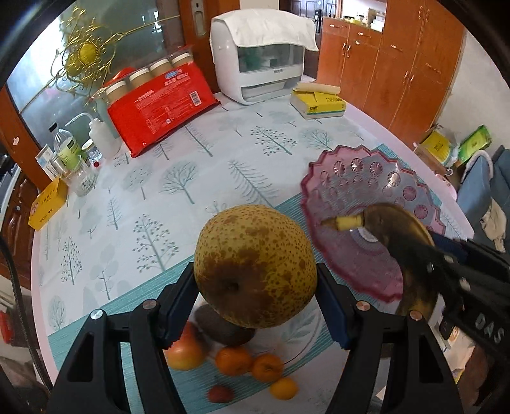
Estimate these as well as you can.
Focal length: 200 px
If a person looks straight into the lens, is the yellow tissue pack on their left side relative to the red package? Yes.
If the items were listed from top to bottom as they appear in the image, would the apple come before the speckled yellow-brown pear? No.
If the image were rotated 180 degrees in its own plane, which side of the banana would the speckled yellow-brown pear be on, left or right? Right.
In a mirrored, selfie-style preview of this shot, which way from the banana is the apple: right or left? Right.
If the yellow tissue pack were turned to face the dark avocado, would it be facing to the left or right in the photo? Left.
Would a stick that only spans the distance from the camera to the speckled yellow-brown pear be long enough to touch the yellow tissue pack from the camera? No.
